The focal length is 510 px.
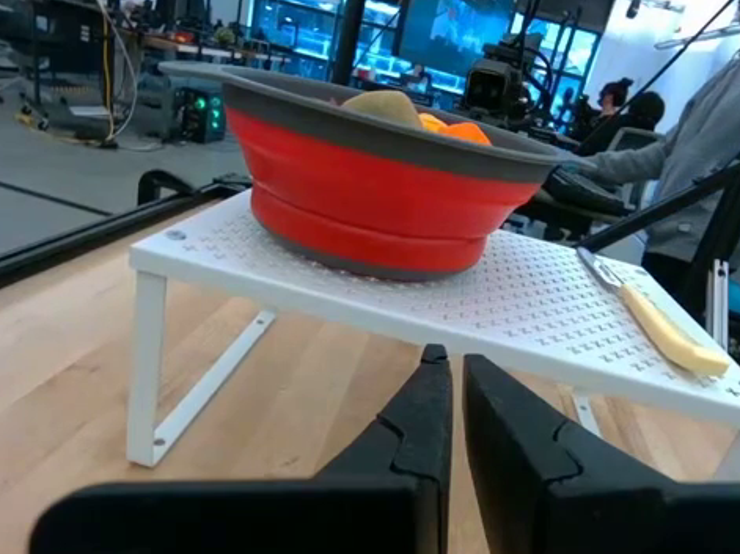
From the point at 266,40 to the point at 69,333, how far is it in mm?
4993

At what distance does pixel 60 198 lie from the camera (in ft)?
9.393

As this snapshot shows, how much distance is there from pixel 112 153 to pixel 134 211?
3.753 metres

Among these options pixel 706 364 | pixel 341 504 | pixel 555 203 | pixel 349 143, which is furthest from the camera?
pixel 555 203

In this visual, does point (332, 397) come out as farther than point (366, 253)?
Yes

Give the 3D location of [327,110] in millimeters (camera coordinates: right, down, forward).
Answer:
(-16, -64, 197)

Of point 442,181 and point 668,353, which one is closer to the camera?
point 442,181

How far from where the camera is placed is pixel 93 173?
3369mm

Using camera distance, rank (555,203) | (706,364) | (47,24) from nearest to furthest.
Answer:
1. (706,364)
2. (555,203)
3. (47,24)

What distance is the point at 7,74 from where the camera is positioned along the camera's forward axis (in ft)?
15.806

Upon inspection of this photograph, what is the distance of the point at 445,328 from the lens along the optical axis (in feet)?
0.743

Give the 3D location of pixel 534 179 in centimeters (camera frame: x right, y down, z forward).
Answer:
(7.6, -4.5, 23.1)

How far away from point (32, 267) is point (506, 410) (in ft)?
1.653

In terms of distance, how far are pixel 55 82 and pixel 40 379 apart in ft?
15.608

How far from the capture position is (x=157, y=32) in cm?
438.9

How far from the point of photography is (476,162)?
0.205 meters

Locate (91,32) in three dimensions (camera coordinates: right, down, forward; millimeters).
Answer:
(-2110, -1868, 4034)

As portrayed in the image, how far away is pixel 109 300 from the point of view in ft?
1.479

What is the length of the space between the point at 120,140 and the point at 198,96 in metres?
0.874

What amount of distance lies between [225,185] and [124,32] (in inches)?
165.49

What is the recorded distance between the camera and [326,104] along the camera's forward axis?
0.197 m

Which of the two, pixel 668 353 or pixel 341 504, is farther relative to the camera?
pixel 668 353

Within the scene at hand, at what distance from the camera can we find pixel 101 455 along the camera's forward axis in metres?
0.298
